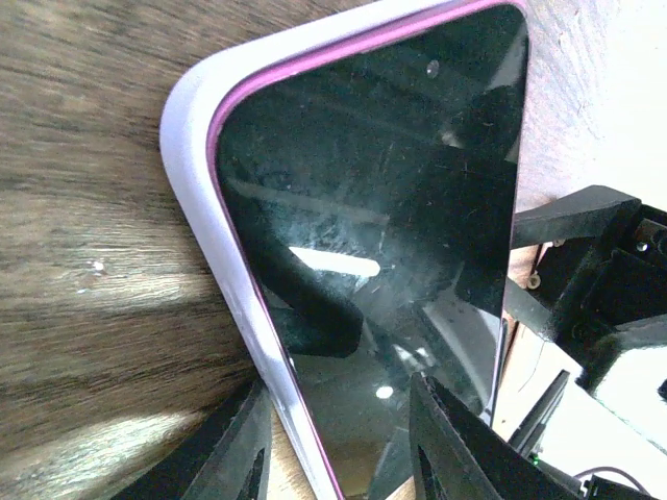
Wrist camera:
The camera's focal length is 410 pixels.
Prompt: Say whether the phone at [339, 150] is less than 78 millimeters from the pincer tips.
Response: yes

